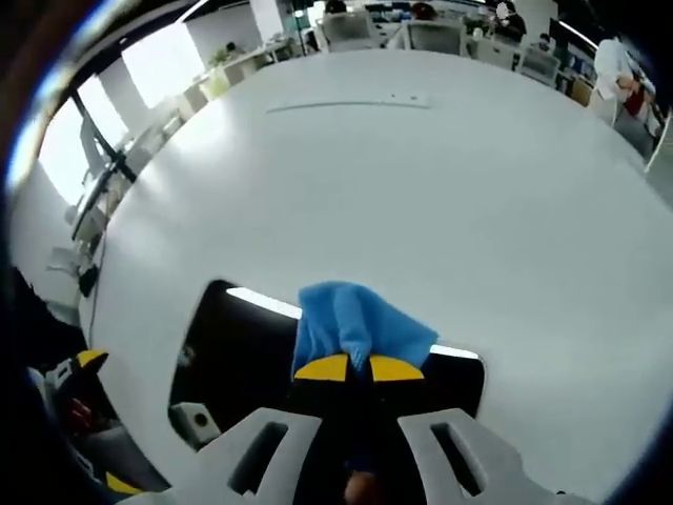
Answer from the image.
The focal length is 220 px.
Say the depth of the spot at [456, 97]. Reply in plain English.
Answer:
The depth is 283 mm.
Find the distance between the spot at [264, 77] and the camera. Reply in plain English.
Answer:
Approximately 548 mm.
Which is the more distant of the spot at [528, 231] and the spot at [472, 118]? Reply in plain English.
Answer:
The spot at [472, 118] lies farther out.
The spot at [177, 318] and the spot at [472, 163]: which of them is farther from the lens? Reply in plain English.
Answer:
Probably the spot at [472, 163].
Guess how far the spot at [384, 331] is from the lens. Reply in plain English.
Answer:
118 mm or so.
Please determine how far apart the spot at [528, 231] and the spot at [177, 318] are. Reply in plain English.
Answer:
I get 345 mm.
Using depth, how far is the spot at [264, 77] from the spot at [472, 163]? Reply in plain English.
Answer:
Roughly 773 mm.
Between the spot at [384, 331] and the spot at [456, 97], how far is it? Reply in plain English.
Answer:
The distance is about 405 mm.
